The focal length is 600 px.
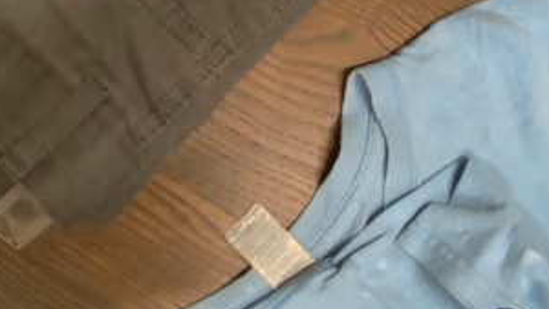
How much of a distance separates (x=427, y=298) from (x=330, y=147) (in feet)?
0.321

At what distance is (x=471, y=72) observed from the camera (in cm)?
34.9

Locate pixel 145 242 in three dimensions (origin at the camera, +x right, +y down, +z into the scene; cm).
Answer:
(-6.9, 4.7, 31.5)

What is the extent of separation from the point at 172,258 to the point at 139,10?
0.468 feet

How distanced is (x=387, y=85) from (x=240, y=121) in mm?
82

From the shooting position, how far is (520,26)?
355 millimetres

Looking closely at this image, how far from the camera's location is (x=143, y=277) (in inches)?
12.38

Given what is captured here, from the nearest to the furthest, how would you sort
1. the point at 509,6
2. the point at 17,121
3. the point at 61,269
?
the point at 17,121 < the point at 61,269 < the point at 509,6

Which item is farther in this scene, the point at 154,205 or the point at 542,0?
the point at 542,0

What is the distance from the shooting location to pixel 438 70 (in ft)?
1.128

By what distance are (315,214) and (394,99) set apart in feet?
0.250

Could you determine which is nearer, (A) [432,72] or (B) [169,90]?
(B) [169,90]

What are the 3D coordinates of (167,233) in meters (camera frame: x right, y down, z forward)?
(-0.058, 0.042, 0.317)

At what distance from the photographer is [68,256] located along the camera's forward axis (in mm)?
307

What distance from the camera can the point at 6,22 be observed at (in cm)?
23.2

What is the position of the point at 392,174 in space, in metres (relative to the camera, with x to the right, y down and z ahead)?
(0.063, 0.011, 0.337)

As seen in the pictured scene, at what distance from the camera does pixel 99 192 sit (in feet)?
0.726

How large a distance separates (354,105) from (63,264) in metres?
0.179

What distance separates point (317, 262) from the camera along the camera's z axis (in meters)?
0.329

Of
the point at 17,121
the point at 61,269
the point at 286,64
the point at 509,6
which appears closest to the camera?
the point at 17,121

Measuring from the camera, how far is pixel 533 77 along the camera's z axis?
0.356 m

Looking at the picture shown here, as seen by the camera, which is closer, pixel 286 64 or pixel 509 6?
pixel 286 64
